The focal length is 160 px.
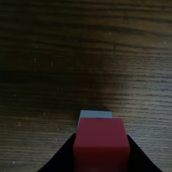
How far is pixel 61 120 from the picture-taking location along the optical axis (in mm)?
135

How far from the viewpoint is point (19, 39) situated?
11.8 cm

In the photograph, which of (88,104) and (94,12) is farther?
(88,104)

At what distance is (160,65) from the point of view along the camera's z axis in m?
0.12

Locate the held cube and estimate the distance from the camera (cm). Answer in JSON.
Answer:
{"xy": [101, 136], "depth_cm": 7.9}

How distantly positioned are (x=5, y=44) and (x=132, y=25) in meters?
0.10

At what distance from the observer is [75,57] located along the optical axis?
4.70 inches

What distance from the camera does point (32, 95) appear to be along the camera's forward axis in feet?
0.43

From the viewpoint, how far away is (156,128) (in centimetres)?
13.2

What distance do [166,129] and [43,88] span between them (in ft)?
0.37

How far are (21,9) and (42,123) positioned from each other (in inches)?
3.57

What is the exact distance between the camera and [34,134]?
141mm

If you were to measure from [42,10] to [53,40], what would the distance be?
0.02 m

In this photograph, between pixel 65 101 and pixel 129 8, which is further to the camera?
pixel 65 101

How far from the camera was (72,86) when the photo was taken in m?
0.13

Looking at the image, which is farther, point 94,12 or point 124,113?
point 124,113

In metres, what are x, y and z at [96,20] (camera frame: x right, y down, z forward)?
(0.008, -0.047, 0.111)

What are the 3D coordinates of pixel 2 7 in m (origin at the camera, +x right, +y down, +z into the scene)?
(-0.058, -0.055, 0.113)
